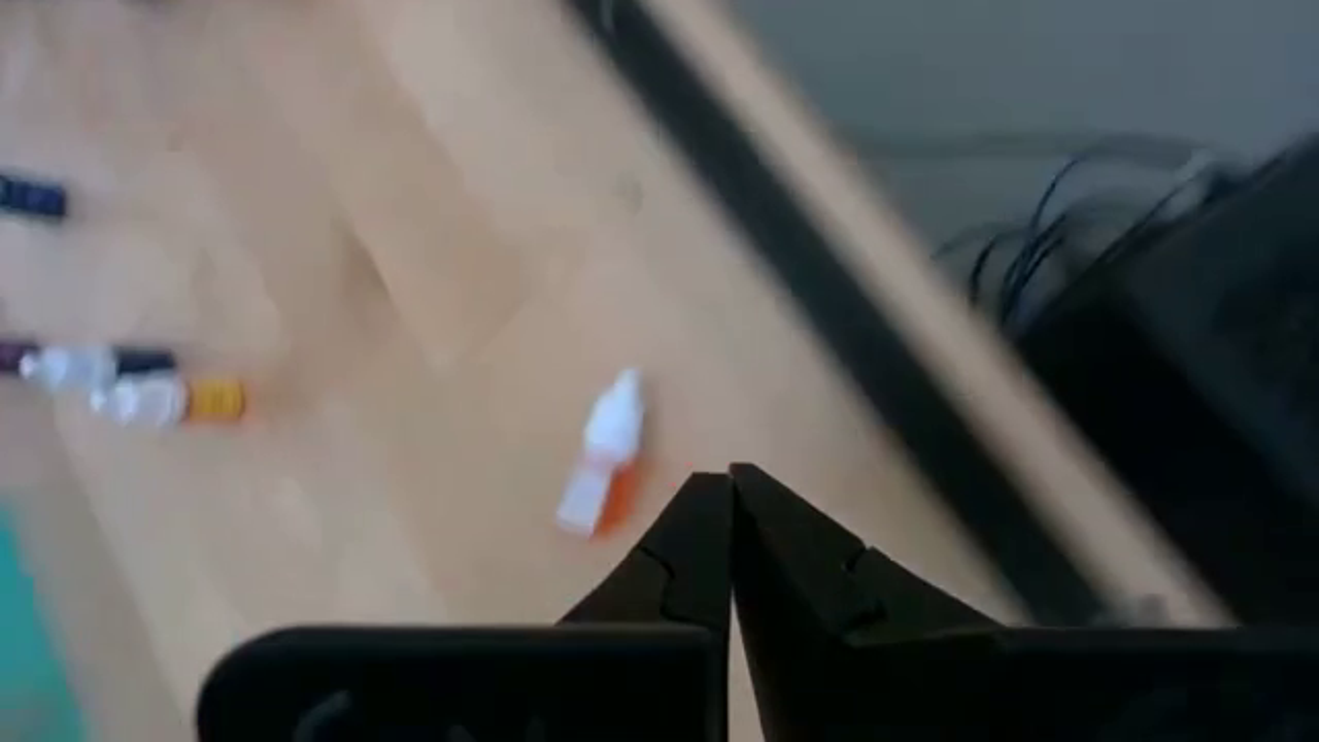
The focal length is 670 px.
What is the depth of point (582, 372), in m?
0.209
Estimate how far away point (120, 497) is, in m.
0.287
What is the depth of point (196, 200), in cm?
27.1
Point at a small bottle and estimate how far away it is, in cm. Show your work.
Pixel: (611, 440)
Edge pixels: (580, 534), (635, 370)
Apparent size = √((635 - 580)² + (534 - 370)²) = 173 px
True size ≈ 5.3 cm
Depth = focal length × true size / apparent size = 670 × 5.3 / 173 = 20.5 cm
